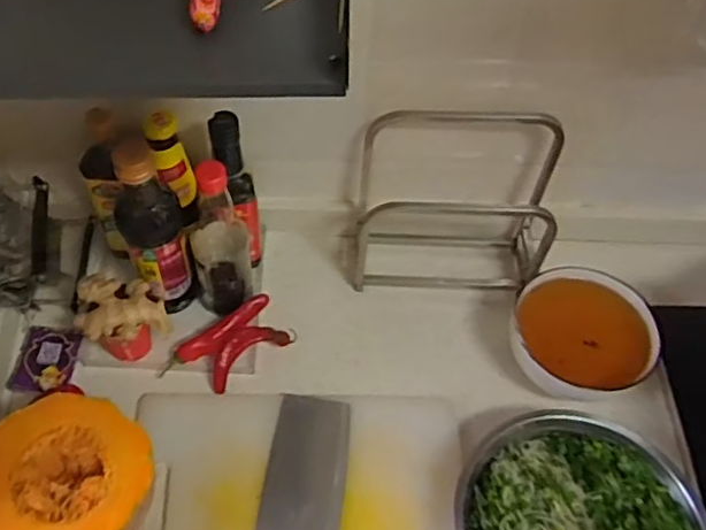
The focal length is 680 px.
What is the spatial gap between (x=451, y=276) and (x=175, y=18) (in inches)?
23.25

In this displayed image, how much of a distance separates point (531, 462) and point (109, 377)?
499 millimetres

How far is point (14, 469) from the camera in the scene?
638 millimetres

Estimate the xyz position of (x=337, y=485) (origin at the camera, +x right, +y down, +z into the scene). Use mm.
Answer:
(-19, 245, 756)

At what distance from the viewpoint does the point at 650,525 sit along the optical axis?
0.747 m

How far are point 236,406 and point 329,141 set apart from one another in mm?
350

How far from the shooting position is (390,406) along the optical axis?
0.798 m

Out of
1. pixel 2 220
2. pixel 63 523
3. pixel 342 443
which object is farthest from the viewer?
pixel 342 443

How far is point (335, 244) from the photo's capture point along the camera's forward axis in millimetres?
952

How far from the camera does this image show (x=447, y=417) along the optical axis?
0.802m

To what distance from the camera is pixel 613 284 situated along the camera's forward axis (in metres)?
0.840

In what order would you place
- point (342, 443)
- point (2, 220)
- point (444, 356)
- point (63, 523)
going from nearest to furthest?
point (63, 523), point (2, 220), point (342, 443), point (444, 356)

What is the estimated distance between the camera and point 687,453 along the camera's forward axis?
859mm

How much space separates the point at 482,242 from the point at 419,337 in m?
0.168

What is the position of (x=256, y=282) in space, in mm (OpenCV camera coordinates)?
(-128, 23, 894)

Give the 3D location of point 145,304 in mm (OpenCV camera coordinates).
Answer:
(-235, 44, 747)

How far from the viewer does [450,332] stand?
2.917 ft

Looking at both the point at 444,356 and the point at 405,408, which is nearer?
the point at 405,408

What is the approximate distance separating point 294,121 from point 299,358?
0.981ft

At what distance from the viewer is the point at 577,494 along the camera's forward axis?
29.78 inches

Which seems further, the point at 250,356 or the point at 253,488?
the point at 250,356

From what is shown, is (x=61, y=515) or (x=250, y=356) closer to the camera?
(x=61, y=515)

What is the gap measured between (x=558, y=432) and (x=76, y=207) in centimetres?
65.5
